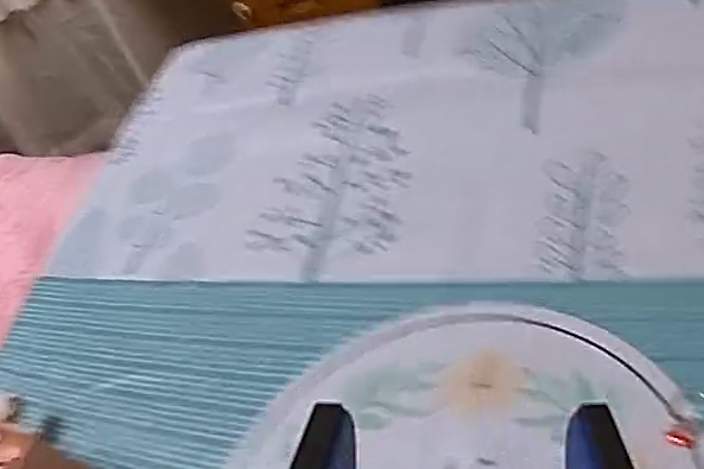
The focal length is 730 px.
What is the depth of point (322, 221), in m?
0.367
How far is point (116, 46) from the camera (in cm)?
131.3
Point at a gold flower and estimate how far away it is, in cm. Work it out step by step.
Location: (479, 384)
Endpoints: (441, 381), (521, 381)
Apparent span = 521 − 441 = 80 px
Real span ≈ 3.3 cm
Depth = focal length × real span / apparent span = 730 × 3.3 / 80 = 30.1 cm
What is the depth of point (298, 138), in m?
0.418
